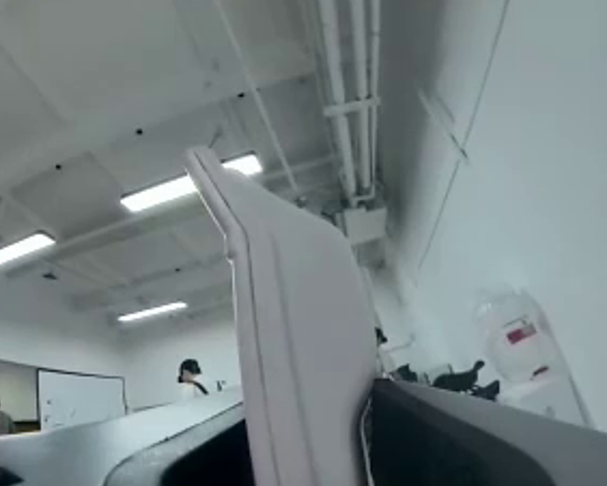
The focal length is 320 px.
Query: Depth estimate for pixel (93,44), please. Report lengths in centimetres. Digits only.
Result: 214.4
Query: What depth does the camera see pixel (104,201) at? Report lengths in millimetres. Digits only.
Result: 3562
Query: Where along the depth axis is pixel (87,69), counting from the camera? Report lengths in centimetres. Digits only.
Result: 230.3
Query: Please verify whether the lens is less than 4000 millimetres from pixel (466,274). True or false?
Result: true
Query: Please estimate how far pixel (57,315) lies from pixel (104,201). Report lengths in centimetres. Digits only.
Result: 253.8
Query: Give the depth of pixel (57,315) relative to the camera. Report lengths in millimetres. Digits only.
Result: 4635
